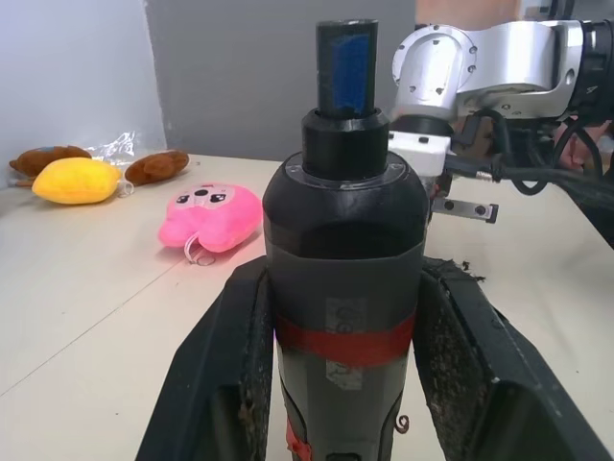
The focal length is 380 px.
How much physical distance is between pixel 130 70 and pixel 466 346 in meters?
0.87

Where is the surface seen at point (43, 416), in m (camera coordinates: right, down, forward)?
(-0.138, 0.096, 0.198)

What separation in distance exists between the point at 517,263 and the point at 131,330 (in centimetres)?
32.3

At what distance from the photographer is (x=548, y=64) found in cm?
23.4

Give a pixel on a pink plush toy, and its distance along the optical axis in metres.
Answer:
(217,213), 0.338 metres

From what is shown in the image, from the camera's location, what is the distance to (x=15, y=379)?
0.729ft

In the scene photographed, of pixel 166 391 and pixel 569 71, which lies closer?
pixel 166 391

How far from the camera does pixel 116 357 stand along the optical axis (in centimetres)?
23.8

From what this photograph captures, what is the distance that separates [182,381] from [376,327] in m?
0.04

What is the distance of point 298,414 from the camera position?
93mm

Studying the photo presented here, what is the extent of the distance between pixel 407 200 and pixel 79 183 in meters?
0.51

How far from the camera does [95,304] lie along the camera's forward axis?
0.956 ft

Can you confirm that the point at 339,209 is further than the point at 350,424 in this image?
No

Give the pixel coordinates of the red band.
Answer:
(346, 344)

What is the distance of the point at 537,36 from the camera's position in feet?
0.76

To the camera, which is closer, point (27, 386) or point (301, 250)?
point (301, 250)

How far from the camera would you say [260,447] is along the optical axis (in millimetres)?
67

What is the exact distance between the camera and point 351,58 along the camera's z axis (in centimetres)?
6.6

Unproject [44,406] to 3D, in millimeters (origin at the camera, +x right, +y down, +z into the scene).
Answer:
(-142, 94, 204)
